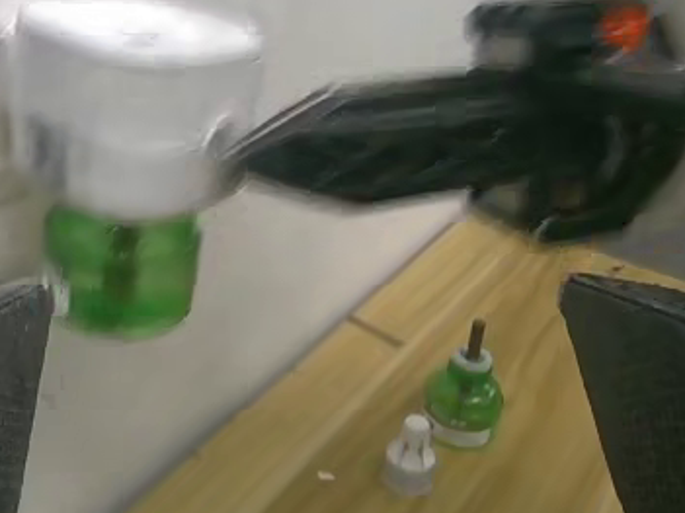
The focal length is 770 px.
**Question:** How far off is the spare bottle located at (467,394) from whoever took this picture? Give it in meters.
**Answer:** approximately 0.422 meters

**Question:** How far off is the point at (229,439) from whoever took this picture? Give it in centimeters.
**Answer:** approximately 41.0 centimeters

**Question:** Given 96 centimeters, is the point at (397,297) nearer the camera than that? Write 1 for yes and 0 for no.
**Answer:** 1

